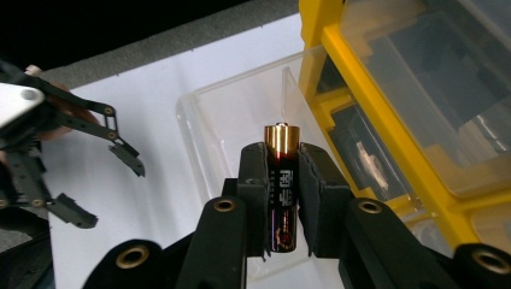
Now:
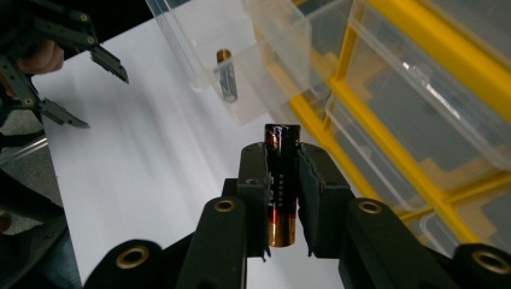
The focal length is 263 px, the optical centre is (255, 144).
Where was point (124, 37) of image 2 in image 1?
[141, 72]
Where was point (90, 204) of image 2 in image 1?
[81, 265]
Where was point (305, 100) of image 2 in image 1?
hidden
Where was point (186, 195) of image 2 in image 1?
hidden
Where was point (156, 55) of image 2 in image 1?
[172, 101]
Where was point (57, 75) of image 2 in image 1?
hidden
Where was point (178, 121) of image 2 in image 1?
[187, 184]
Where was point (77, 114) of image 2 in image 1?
[79, 154]
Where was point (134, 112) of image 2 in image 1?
hidden
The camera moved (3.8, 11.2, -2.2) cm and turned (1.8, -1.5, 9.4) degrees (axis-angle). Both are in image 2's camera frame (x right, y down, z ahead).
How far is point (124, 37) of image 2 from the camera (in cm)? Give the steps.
Match in image 1: (141, 72)
Lens distortion: small
With the camera's turn undone = (141, 72) rotated by (-1.8, 1.5, -9.4) degrees = (140, 100)
Disparity in y = 100 − 37 = 63 px
Pixels from centre = 100 − 144 = -44 px
Depth = (focal length × move down − pixels from centre × move ahead) / disparity = (263 × 11.2 − (-44) × (-2.2)) / 63 = (2945.6 − 96.8) / 63 = 2848.8 / 63 = 45.2 cm
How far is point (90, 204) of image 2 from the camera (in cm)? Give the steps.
Match in image 1: (81, 265)
Lens distortion: small
With the camera's turn undone = (81, 265) rotated by (-1.8, 1.5, -9.4) degrees = (111, 300)
Disparity in y = 300 − 204 = 96 px
Pixels from centre = 300 − 144 = 156 px
Depth = (focal length × move down − pixels from centre × move ahead) / disparity = (263 × 11.2 − 156 × (-2.2)) / 96 = (2945.6 − (-343.2)) / 96 = 3288.8 / 96 = 34.3 cm
